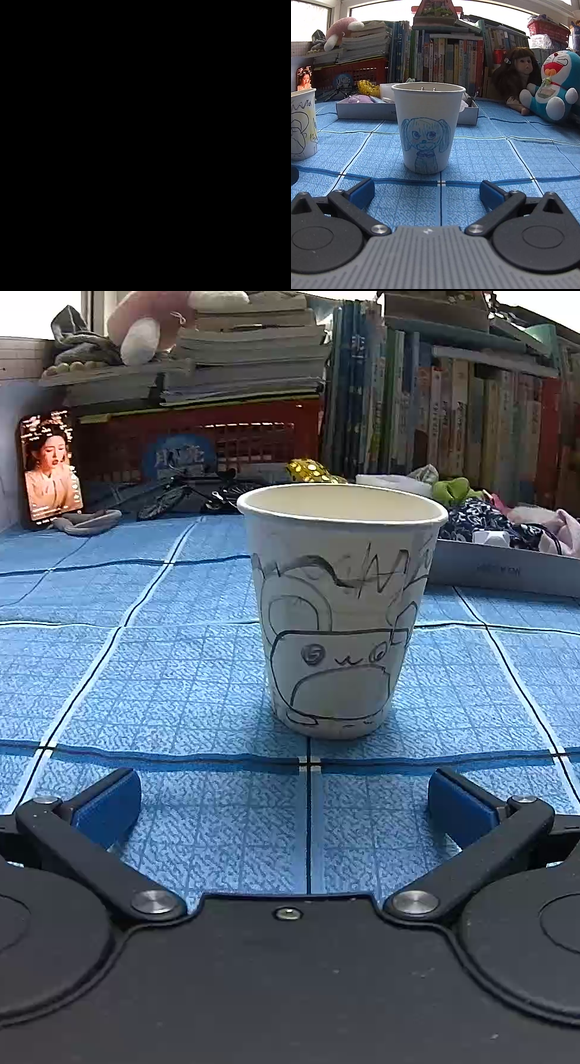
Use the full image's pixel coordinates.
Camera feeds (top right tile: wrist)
In terms of distance to the camera, between the Doraemon plush at (561, 82) and the blue girl drawing at (428, 126) the larger belongs to the Doraemon plush.
From where the picture was taken, the spot at pixel (387, 214) is about 4.9 inches away.
From the look of it, the brown-haired doll at (517, 75) is 18.8 inches from the camera.
Depth-wise, of the spot at pixel (381, 29) and the spot at pixel (519, 15), the nearer is the spot at pixel (381, 29).
Of the spot at pixel (323, 18) and the spot at pixel (557, 129), the more remote from the camera is the spot at pixel (323, 18).
Measured from the camera, the farther of the spot at pixel (407, 10) and the spot at pixel (507, 115) is the spot at pixel (407, 10).
